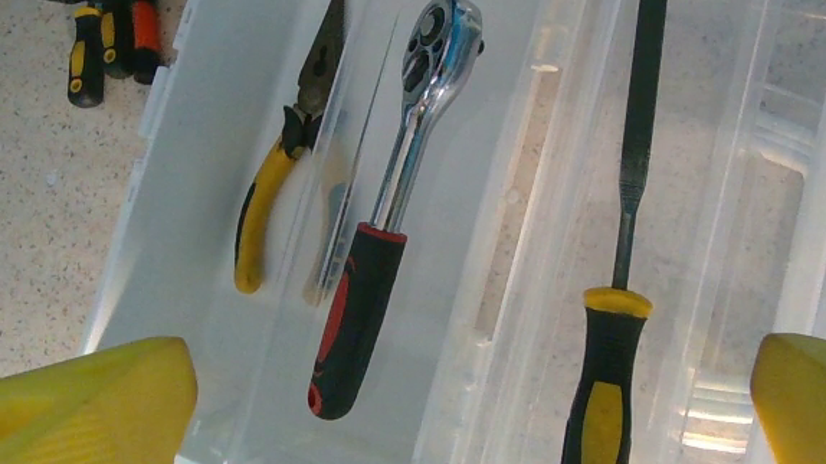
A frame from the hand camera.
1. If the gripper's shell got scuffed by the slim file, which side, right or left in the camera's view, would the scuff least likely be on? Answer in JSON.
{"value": "left"}
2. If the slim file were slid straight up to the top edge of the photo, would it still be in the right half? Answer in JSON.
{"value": "yes"}
